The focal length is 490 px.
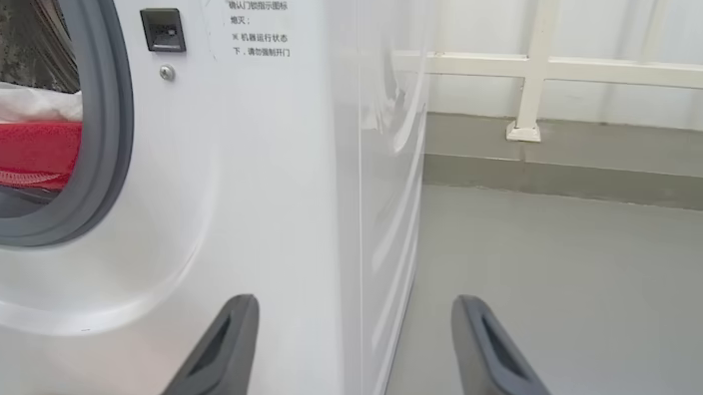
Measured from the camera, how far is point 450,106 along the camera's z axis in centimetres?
111.9

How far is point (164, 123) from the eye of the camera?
282 millimetres

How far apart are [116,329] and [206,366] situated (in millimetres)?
334

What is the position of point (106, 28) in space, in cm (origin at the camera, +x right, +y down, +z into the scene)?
(-13.0, -8.9, 26.0)

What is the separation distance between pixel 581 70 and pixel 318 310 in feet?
2.785

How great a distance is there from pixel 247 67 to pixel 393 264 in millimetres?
297

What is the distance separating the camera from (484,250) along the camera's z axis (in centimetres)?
82.7

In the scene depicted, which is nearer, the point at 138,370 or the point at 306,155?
the point at 306,155

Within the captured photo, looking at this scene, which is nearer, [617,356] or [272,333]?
[272,333]

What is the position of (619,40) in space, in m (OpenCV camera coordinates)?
(0.521, -0.306, 0.988)

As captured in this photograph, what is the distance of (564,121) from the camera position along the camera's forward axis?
1132 mm

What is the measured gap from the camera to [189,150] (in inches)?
11.20

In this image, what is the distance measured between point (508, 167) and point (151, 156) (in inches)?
31.90

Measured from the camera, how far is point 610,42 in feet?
3.257

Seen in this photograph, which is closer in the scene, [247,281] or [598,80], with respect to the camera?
[247,281]

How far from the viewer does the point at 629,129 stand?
109.5 centimetres

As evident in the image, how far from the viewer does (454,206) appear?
0.930 metres

